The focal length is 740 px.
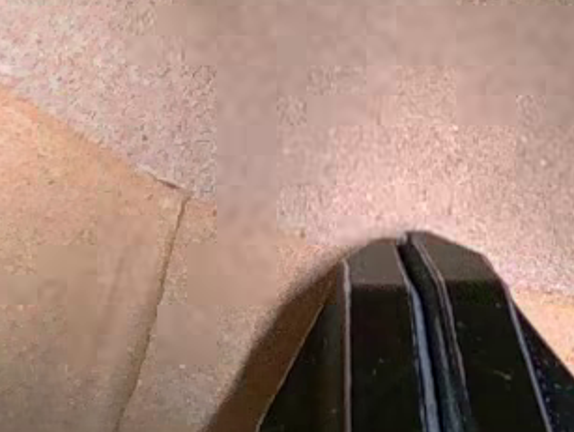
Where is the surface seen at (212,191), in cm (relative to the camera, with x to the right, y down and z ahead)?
(-1.0, -0.3, 9.7)

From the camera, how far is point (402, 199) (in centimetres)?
10.5

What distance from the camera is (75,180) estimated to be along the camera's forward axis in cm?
9.2

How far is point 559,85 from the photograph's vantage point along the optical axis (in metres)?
0.12

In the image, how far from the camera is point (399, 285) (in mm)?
79

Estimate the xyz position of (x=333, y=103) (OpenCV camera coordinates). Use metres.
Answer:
(0.007, -0.016, 0.106)

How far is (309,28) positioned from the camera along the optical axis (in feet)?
0.35

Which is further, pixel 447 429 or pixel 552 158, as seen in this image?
pixel 552 158

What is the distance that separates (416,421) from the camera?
64mm

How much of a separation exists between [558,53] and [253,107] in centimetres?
5.3

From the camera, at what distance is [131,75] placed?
0.323 feet

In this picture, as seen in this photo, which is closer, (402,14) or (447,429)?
(447,429)

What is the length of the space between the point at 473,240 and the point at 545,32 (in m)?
0.04

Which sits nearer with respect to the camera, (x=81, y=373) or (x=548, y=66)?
(x=81, y=373)

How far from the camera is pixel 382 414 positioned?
0.06 metres

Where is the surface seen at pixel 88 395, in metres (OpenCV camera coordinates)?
(-0.022, 0.020, 0.084)

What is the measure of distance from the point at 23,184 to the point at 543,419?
6.3 centimetres

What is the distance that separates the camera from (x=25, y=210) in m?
0.09

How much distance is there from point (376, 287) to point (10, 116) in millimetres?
49

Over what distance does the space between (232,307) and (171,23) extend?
4.0 cm

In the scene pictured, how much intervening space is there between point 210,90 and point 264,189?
15 mm
